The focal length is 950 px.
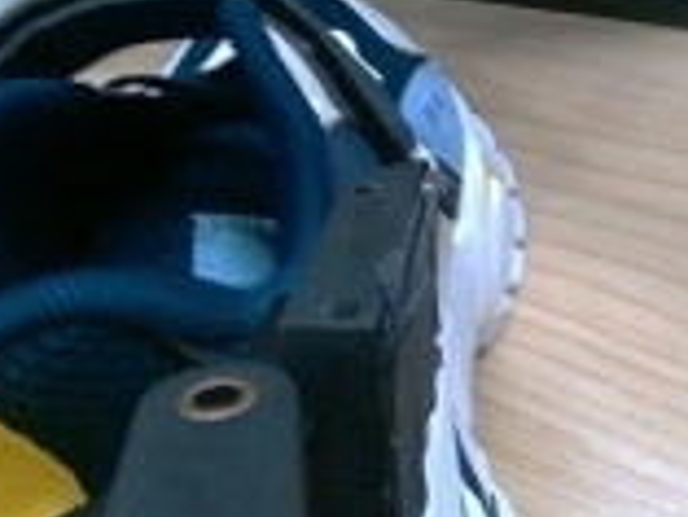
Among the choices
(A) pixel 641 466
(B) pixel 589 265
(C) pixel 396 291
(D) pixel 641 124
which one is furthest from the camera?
(D) pixel 641 124

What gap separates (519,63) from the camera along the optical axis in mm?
284

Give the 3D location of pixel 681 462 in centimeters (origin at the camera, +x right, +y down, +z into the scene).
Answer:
(6.3, 3.8, 17.2)

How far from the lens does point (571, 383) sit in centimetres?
19.3

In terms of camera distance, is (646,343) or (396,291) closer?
(396,291)

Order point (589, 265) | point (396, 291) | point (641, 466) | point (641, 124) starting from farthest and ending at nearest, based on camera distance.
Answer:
point (641, 124), point (589, 265), point (641, 466), point (396, 291)

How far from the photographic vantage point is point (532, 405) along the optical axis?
0.635 ft

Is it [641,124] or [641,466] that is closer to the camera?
[641,466]

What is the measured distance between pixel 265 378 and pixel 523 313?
0.479 ft

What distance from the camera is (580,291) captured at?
0.690 ft

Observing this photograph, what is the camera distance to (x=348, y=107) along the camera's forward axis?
151 millimetres

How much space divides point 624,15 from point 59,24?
0.584 feet

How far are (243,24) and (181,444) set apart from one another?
9.5 cm

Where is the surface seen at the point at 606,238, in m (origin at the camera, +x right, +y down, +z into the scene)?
(0.062, -0.004, 0.219)

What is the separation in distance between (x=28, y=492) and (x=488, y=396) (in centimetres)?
12.2

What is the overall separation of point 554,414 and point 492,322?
0.085ft

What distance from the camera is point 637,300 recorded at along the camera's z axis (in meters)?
0.202

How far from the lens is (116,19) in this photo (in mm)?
164

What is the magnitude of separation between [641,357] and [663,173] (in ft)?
0.189

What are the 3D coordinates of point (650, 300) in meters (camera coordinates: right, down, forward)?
(0.067, 0.009, 0.200)

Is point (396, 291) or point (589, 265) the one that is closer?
point (396, 291)

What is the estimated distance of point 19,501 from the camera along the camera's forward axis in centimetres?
9.0

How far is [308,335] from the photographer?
2.87 inches
